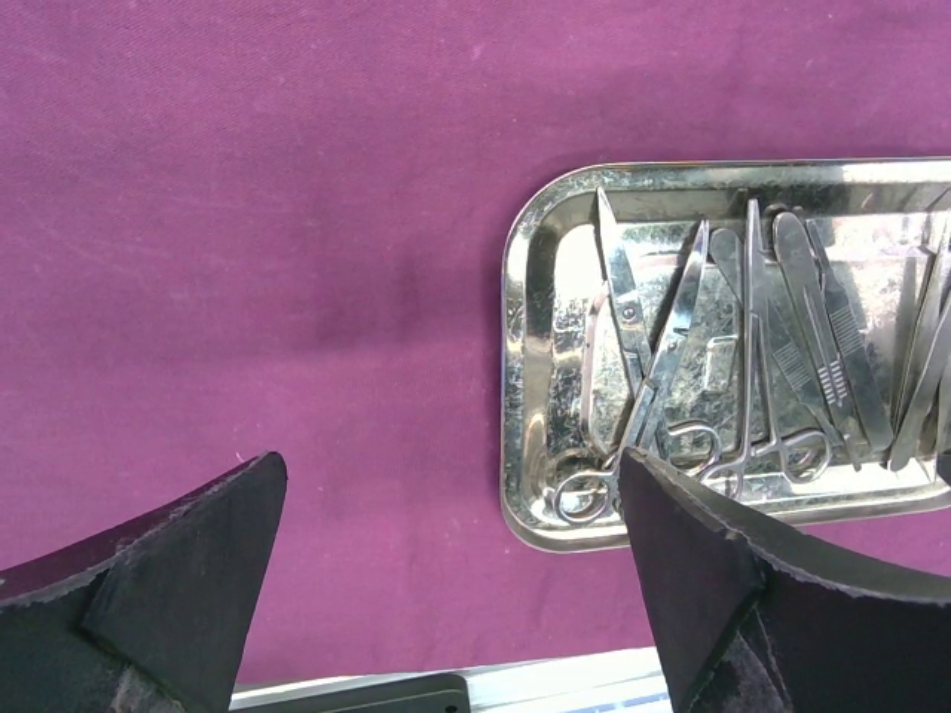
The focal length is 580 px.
Input: I need to line up with the tray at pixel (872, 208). How far sideways? [m] Just the number. Use signs: + is right.
Output: 0.156
Input: Align with the cloth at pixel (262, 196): left or right?
Output: left
Input: Give me the side offset to the scissors at pixel (648, 370), measured from the fingertips. [m] Just the number. Use signs: + is right.
Output: 0.073
Input: how far forward along the tool axis is the cloth relative to the finger tips
[m] Just the number.
Output: 0.084
Input: How far ahead of the fingertips, along the approach axis, is the tray? [m] Just the number.
Output: 0.106
